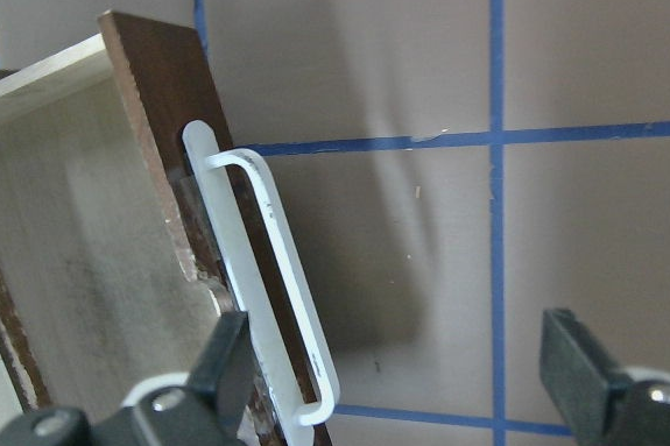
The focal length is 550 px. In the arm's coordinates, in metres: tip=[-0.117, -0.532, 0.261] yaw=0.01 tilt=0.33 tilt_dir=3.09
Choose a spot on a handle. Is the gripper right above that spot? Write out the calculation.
Handle: at (312, 413)
Where the gripper would land: (497, 183)
Gap right in the image ≈ -0.081 m
Gap up in the image ≈ -0.111 m
Image right, in the arm's axes = (cos(yaw), sin(yaw)) = (cos(0.01), sin(0.01)) = (1.000, 0.010)
Image up, in the arm's axes = (-sin(yaw), cos(yaw)) = (-0.010, 1.000)
Move = gap right · image right + gap up · image up = -0.081 · (1.000, 0.010) + (-0.111) · (-0.010, 1.000) = (-0.080, -0.112) m
Target = tip + move = (-0.117, -0.532) + (-0.080, -0.112) = (-0.197, -0.644) m
Distance to move = √((-0.080)² + (-0.112)²) = 0.138 m
Lined up (within 0.02 m)? 0.138 ≥ 0.02, so no
